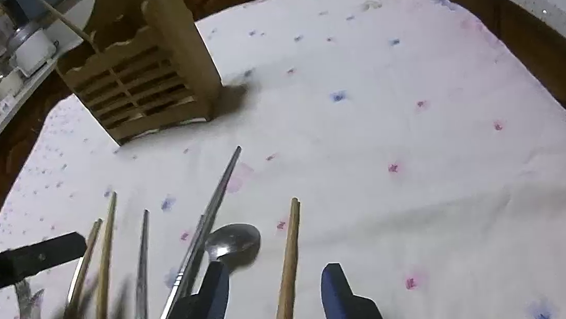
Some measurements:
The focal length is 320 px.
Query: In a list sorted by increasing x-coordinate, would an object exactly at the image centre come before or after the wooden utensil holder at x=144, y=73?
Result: after
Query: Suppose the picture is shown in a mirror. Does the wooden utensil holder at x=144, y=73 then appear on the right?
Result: yes
